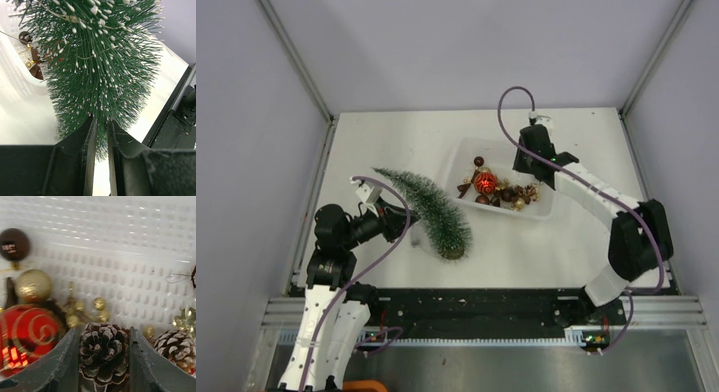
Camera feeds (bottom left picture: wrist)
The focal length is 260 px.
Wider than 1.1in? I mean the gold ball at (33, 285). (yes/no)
Yes
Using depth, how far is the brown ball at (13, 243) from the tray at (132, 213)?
About 13.8cm apart.
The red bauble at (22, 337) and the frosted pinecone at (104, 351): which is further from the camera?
The red bauble is the more distant one.
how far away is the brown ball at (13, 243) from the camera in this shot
The brown ball at (13, 243) sits about 27.3cm away.
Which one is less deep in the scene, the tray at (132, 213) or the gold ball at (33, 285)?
The tray, I think.
